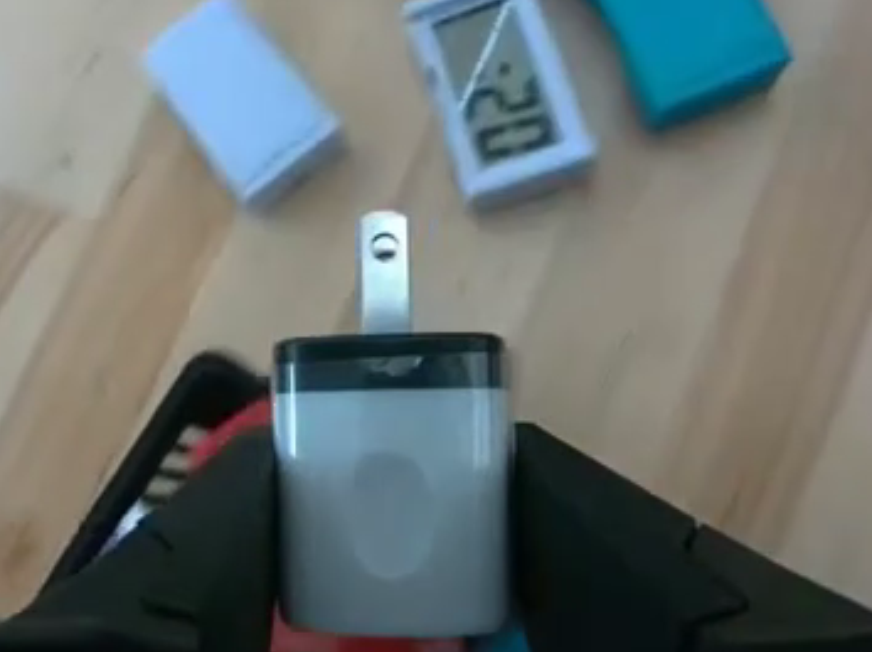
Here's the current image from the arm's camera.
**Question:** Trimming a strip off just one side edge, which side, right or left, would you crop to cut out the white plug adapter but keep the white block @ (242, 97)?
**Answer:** Right.

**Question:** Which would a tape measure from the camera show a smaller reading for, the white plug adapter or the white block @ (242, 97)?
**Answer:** The white plug adapter.

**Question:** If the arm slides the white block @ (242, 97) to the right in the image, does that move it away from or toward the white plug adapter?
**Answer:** Toward.

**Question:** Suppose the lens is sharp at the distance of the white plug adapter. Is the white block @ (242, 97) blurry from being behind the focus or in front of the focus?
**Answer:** Behind the focus.

